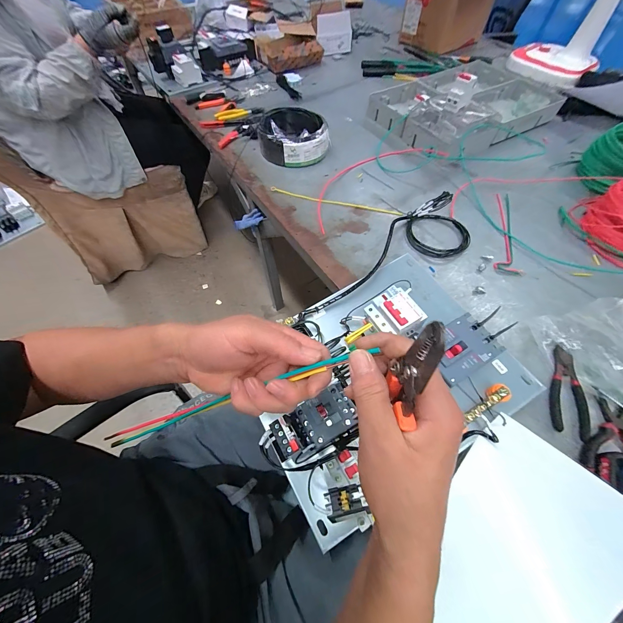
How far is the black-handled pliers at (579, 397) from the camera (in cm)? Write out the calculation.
Opposite edges: (568, 352), (581, 441)
True size across the view ≈ 14.6 cm
Size in pixels = sqrt((581 - 568)^2 + (441 - 352)^2) = 90 px
Focal length ≈ 280 px
Depth = focal length * true size / size in pixels = 280 * 14.6 / 90 = 45.4 cm
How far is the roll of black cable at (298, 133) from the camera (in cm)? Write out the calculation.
Opposite edges: (257, 137), (330, 137)
True size across the view ≈ 20.6 cm
Size in pixels = 330 - 257 = 73 px
Depth = focal length * true size / size in pixels = 280 * 20.6 / 73 = 79.0 cm
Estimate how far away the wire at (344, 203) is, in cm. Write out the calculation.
Opposite edges: (270, 189), (401, 215)
True size across the view ≈ 33.4 cm
Size in pixels = sqrt((401 - 270)^2 + (215 - 189)^2) = 134 px
Depth = focal length * true size / size in pixels = 280 * 33.4 / 134 = 69.8 cm
